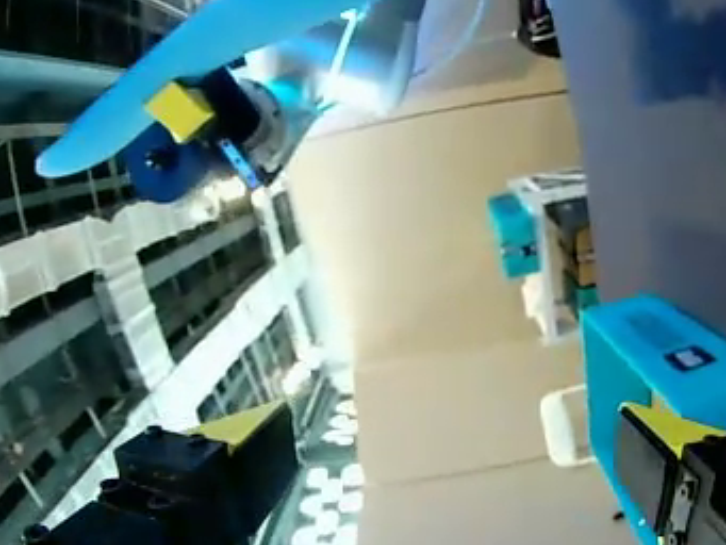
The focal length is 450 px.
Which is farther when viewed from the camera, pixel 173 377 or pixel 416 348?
pixel 173 377

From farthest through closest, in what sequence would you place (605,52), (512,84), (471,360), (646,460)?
(471,360), (512,84), (605,52), (646,460)

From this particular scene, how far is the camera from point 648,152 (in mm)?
579

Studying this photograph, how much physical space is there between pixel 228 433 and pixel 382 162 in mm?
2359

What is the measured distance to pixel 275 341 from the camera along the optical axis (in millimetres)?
7264

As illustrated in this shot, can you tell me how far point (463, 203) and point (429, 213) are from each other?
198 millimetres

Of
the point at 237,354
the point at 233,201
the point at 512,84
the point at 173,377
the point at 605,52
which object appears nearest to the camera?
the point at 605,52

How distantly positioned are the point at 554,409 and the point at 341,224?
1.574 m

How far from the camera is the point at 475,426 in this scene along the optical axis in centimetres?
251.5

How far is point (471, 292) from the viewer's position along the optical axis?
2650 millimetres

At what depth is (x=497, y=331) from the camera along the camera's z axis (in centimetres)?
273.9

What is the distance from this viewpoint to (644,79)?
0.530 metres

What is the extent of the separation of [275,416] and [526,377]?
276.2 centimetres

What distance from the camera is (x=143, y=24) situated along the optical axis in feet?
16.221

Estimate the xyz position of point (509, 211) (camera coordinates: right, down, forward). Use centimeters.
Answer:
(67.5, -28.0, 198.9)

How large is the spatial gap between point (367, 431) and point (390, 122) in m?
1.819

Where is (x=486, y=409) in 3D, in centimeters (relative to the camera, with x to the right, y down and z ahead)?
(71.7, 84.0, 256.3)

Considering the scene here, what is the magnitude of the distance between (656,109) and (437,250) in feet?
6.696

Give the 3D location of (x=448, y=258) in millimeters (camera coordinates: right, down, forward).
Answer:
(491, -79, 2571)

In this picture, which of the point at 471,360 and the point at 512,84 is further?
the point at 471,360

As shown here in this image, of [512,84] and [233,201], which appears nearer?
[512,84]

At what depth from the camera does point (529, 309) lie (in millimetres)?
2336

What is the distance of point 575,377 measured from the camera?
2479 mm
